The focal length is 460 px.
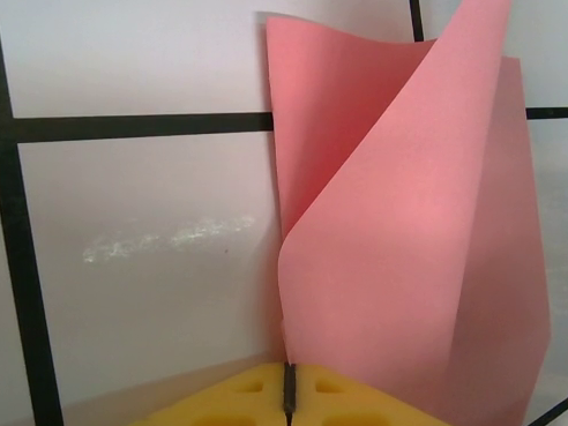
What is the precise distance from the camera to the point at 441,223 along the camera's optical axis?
4.31 inches

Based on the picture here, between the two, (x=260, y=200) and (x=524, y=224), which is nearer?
(x=260, y=200)

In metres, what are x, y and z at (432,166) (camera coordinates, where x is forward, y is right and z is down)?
(0.107, 0.035, -0.011)

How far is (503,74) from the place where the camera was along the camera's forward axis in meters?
0.14

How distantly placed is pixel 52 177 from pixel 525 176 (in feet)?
0.45

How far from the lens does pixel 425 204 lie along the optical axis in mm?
107

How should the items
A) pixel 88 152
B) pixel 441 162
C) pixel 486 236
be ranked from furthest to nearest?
pixel 486 236
pixel 441 162
pixel 88 152

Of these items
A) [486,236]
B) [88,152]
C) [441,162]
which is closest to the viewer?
[88,152]

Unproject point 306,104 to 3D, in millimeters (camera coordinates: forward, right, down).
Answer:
(102, 5, -24)

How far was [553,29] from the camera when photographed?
0.530 ft

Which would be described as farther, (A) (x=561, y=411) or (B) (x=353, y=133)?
(A) (x=561, y=411)

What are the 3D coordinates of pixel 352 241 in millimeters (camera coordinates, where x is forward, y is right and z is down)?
(101, 15, 6)

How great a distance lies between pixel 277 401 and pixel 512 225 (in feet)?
0.34

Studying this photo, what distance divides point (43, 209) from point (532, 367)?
0.483 ft

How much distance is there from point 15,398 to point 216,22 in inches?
2.99

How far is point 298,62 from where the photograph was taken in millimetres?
101

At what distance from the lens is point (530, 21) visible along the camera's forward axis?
0.503 ft

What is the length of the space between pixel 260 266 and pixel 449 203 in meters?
0.05

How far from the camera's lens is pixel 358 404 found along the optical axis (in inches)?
2.85

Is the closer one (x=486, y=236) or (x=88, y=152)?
(x=88, y=152)

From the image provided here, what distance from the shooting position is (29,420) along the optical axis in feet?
0.23

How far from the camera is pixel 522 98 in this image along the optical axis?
0.486 feet

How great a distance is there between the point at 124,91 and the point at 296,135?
3.7 centimetres
